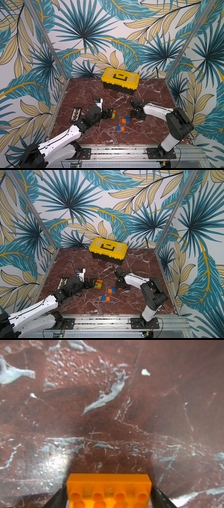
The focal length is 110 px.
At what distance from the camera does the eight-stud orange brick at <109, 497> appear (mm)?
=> 84 millimeters
